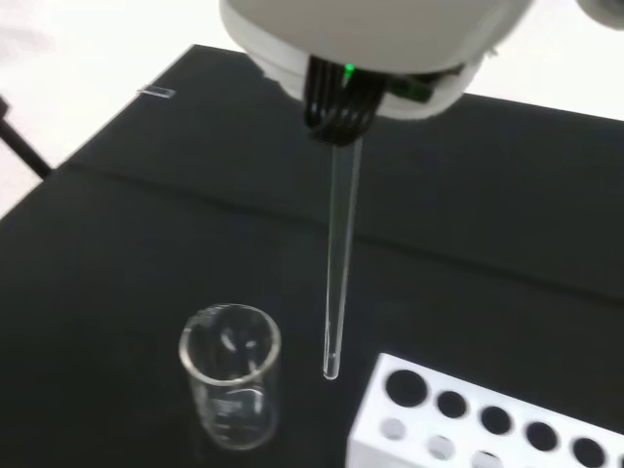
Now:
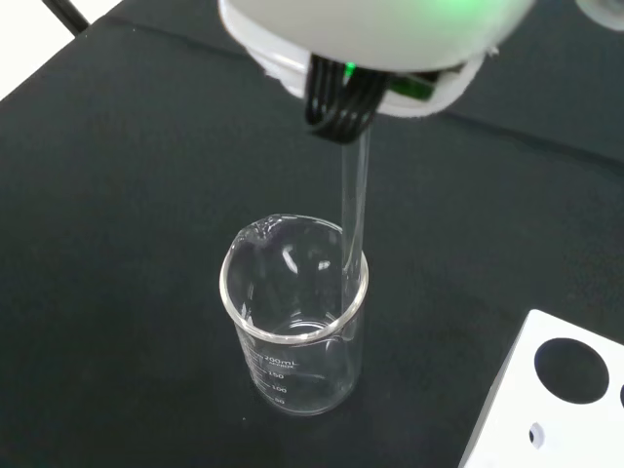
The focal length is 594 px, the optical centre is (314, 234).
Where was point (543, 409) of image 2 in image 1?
[389, 412]
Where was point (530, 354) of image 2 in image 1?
[381, 381]
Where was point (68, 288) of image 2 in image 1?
[56, 376]
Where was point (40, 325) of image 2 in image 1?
[36, 406]
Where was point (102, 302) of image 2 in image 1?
[84, 385]
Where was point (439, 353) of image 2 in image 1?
[335, 398]
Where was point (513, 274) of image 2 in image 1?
[384, 339]
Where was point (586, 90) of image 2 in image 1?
[430, 207]
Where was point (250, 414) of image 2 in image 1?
[202, 454]
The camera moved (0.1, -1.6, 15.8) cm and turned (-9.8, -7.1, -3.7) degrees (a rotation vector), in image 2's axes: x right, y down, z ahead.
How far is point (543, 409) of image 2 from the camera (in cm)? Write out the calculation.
In image 1: (389, 412)
Lens distortion: small
Corrected for the turn = (389, 412) rotated by (9.8, 7.1, 3.7) degrees = (453, 315)
Parallax in y = 315 - 409 = -94 px
Pixels from centre = 315 - 234 = 81 px
Depth = (focal length * move down - pixels from centre * move ahead) / parallax = (594 * (-1.6) - 81 * 15.8) / (-94) = (-950.4 - 1279.8) / (-94) = -2230.2 / (-94) = 23.7 cm
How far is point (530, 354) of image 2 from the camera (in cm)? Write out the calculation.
In image 1: (381, 381)
Lens distortion: small
Corrected for the turn = (381, 381) rotated by (9.8, 7.1, 3.7) degrees = (448, 285)
Parallax in x = 448 - 530 = -82 px
Pixels from centre = 448 - 314 = 134 px
Depth = (focal length * move right - pixels from centre * move ahead) / parallax = (594 * 0.1 - 134 * 15.8) / (-82) = (59.4 - 2117.2) / (-82) = -2057.8 / (-82) = 25.1 cm
